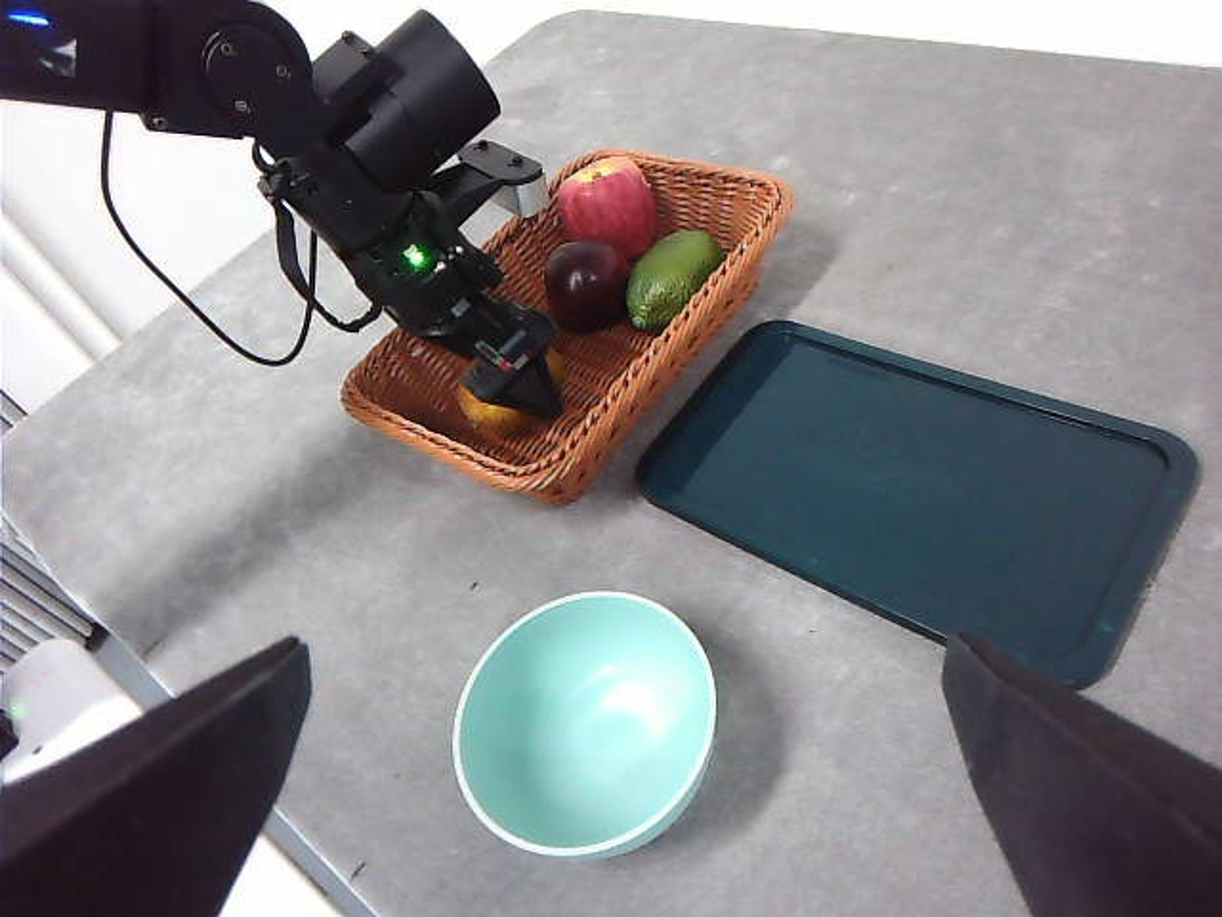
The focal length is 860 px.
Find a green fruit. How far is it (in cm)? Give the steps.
Position in the image: (673, 277)
Edges: (629, 316), (710, 235)
Apparent size = sqrt((710 - 629)**2 + (316 - 235)**2) = 115 px
True size ~ 7.5 cm
Depth = focal length * true size / apparent size = 860 * 7.5 / 115 = 56.1 cm
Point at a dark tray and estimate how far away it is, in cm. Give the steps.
Position in the image: (917, 488)
Edges: (680, 409), (1156, 572)
Apparent size = sqrt((1156 - 680)**2 + (572 - 409)**2) = 503 px
True size ~ 27.1 cm
Depth = focal length * true size / apparent size = 860 * 27.1 / 503 = 46.3 cm
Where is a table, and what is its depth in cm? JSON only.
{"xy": [955, 155], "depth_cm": 65.3}
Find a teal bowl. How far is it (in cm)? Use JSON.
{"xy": [587, 723], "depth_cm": 43.0}
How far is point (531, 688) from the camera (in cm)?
42.8
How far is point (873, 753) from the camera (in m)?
0.392
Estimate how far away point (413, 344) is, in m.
0.587
